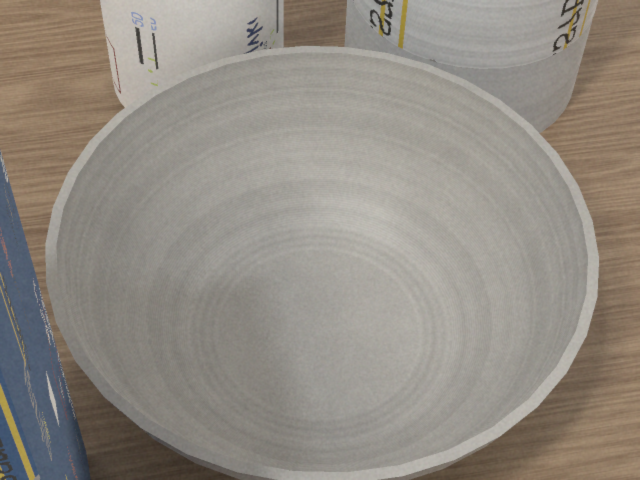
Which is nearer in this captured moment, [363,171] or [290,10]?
[363,171]

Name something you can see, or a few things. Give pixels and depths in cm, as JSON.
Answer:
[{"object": "bowl", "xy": [321, 265], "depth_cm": 37.1}]

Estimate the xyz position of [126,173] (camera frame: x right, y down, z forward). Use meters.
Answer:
(-0.059, -0.020, 0.348)

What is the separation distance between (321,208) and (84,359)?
0.115 meters

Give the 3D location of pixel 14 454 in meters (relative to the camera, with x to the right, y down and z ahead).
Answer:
(-0.045, 0.032, 0.169)

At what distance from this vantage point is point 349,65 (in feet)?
1.198

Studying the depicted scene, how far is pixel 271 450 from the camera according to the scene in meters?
0.321

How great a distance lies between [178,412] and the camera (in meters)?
0.320

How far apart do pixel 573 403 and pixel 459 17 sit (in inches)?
4.95

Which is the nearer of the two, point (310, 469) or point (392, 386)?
point (310, 469)

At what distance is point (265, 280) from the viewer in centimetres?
36.7

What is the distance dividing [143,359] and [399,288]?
87 mm

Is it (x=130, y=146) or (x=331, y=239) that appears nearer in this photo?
(x=130, y=146)

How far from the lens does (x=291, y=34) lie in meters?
0.445

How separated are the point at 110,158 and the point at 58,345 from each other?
6.1 cm

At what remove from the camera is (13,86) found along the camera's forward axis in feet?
1.390

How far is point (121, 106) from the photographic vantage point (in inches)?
16.49

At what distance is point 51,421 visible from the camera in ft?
0.727
